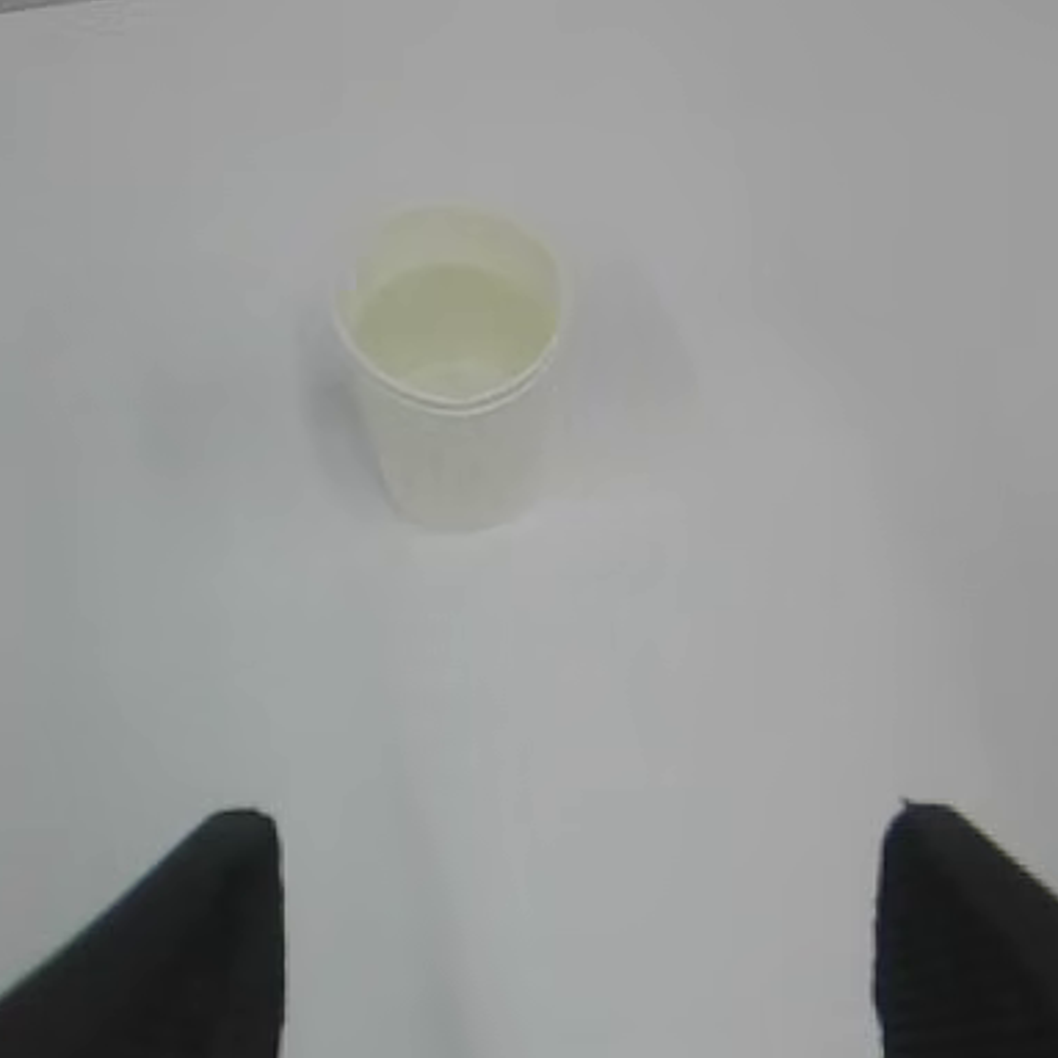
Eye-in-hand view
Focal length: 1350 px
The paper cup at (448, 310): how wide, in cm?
roughly 5.5 cm
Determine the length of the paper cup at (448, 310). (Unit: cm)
roughly 10.1 cm
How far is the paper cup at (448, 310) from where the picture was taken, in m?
roughly 0.434 m
